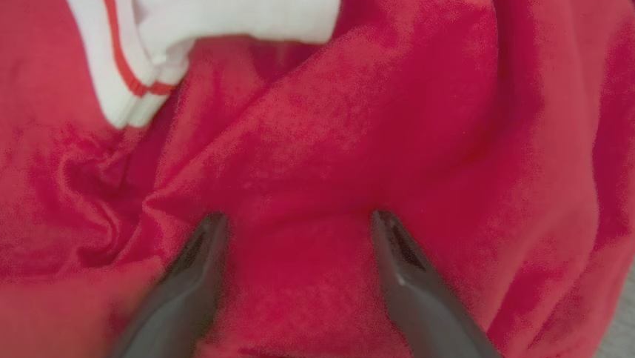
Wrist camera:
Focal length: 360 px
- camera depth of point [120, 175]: 0.101 meters
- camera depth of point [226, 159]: 0.091 meters
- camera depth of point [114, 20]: 0.087 meters
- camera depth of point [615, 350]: 0.110 meters
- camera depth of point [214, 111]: 0.094 meters
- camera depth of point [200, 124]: 0.094 meters
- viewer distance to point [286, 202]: 0.099 meters
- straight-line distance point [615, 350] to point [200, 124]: 0.139 meters
